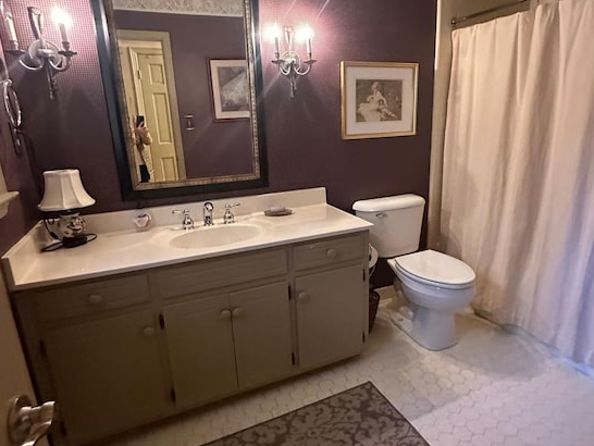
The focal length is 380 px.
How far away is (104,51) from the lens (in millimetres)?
1764

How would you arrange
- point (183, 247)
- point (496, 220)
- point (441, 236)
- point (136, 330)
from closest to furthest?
point (136, 330), point (183, 247), point (496, 220), point (441, 236)

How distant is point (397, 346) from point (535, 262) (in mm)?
934

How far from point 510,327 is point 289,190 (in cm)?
164

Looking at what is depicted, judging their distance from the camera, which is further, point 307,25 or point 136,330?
point 307,25

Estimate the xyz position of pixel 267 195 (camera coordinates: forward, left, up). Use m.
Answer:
(2.21, 0.17, 0.16)

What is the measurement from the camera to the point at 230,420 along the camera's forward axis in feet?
5.92

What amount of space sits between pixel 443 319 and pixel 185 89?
6.24 ft

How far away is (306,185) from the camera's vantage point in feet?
7.60

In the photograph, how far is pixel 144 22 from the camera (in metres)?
1.81

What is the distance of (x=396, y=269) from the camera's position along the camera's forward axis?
228 cm

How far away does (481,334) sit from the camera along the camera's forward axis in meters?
2.33

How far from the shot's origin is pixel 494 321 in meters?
2.40

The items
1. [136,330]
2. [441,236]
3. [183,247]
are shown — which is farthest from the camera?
[441,236]

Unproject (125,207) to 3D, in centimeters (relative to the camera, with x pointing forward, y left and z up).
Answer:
(195, 86, 8)

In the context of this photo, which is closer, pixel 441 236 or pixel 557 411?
pixel 557 411

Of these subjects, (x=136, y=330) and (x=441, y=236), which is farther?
(x=441, y=236)

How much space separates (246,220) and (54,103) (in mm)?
1029

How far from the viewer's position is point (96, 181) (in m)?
1.88

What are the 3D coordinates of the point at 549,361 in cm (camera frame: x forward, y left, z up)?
(203, -141, -77)

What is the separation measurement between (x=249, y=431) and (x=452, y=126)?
2.20 meters

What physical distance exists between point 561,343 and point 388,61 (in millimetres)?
1923

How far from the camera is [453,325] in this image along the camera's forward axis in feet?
7.26
